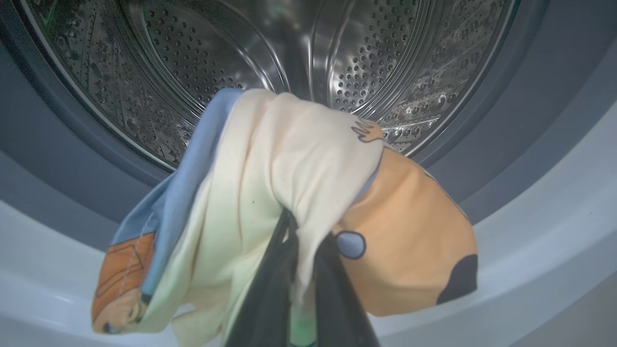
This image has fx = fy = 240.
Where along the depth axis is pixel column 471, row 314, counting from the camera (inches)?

7.2

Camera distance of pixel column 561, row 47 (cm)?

9.6

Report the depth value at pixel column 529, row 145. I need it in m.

0.113

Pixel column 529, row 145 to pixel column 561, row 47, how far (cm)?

4.5

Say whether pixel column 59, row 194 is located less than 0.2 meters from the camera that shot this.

Yes

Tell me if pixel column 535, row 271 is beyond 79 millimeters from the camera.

Yes

